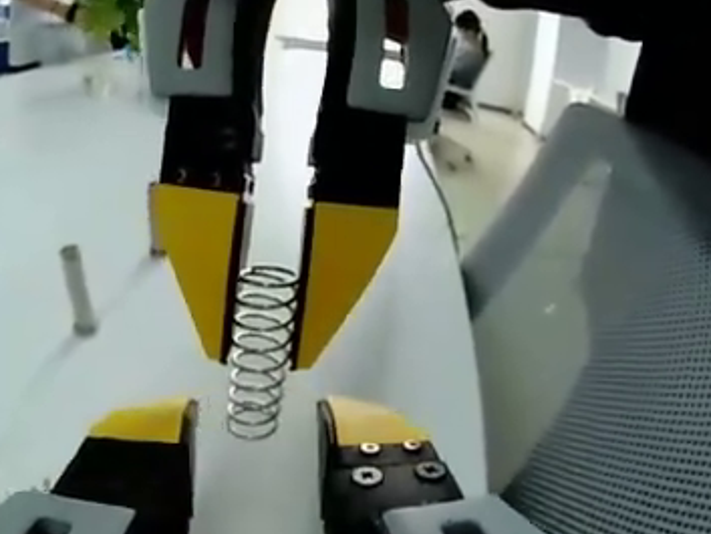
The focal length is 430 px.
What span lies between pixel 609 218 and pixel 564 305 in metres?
0.062

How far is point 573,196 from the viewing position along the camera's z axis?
0.940 ft

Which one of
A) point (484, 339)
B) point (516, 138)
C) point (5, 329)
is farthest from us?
point (516, 138)

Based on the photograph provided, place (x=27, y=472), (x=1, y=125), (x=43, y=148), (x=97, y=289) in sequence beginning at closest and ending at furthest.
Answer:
(x=27, y=472), (x=97, y=289), (x=43, y=148), (x=1, y=125)

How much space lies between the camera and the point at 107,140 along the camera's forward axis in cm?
49.4

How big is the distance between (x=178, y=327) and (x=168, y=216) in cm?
17.0

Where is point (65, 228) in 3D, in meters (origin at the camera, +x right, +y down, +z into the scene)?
(-0.243, -0.026, 0.301)

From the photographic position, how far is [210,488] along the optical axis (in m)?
0.163

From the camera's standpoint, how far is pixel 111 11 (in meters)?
0.626

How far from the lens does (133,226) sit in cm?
32.6

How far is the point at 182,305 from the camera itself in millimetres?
260

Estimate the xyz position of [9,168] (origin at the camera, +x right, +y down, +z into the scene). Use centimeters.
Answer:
(-40.7, -10.5, 37.4)

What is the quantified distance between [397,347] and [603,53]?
168.84 inches

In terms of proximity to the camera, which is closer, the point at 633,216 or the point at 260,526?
the point at 260,526

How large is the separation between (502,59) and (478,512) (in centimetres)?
522.4

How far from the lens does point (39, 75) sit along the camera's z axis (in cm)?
89.4

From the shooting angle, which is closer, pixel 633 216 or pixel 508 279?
pixel 633 216

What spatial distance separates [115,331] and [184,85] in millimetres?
191

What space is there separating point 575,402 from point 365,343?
0.134m

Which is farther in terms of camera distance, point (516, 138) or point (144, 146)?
point (516, 138)

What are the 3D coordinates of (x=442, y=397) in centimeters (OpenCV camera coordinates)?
(5.2, 7.6, 23.7)

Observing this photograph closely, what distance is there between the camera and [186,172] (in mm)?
92

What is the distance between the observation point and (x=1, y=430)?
145mm
